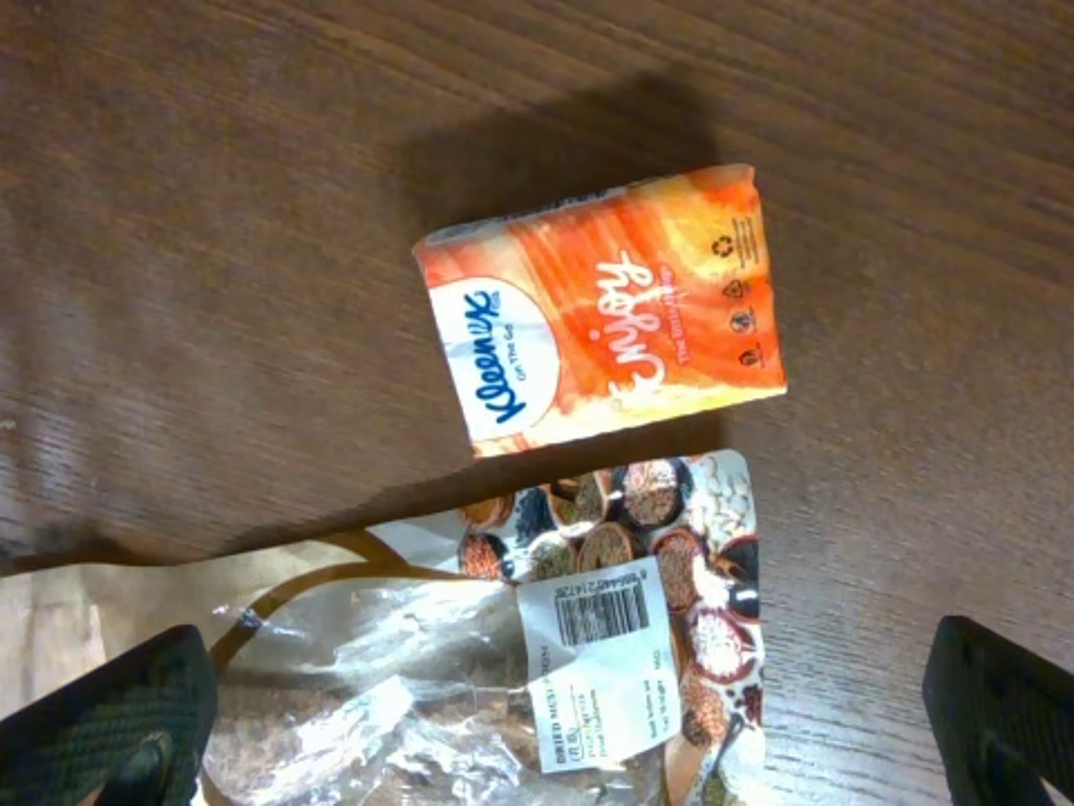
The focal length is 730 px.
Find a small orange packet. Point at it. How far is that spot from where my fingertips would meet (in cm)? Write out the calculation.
Where the fingertips would meet: pixel (567, 662), depth: about 9.5 cm
Small orange packet: pixel (600, 294), depth: about 15.7 cm
Forward = object depth - fingertip depth = 15.7 - 9.5 = 6.2 cm
Right of the fingertips: about 0.7 cm
Down from the fingertips: about -5.7 cm
Total distance = sqrt(forward^2 + right^2 + down^2) = sqrt(6.2^2 + 0.7^2 + (-5.7)^2) = 8.5 cm
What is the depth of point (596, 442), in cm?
19.5
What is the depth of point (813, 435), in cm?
19.5
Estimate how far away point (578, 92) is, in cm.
17.2
